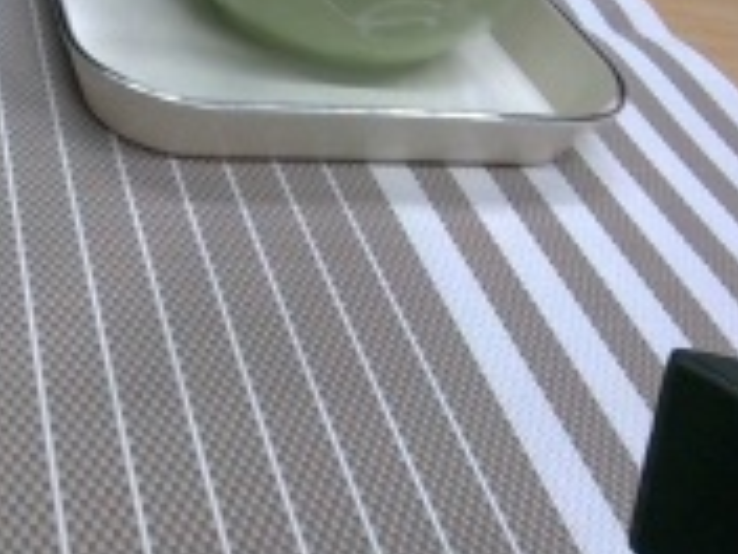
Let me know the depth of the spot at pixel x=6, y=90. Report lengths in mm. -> Approximately 214 millimetres.
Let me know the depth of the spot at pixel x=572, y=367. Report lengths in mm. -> Approximately 204 millimetres.
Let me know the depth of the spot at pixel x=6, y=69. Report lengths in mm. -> Approximately 219 millimetres.
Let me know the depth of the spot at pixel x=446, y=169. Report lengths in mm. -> Approximately 246 millimetres.
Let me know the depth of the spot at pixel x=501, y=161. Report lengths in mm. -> Approximately 253 millimetres.
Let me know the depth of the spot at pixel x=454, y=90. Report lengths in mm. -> Approximately 273 millimetres.
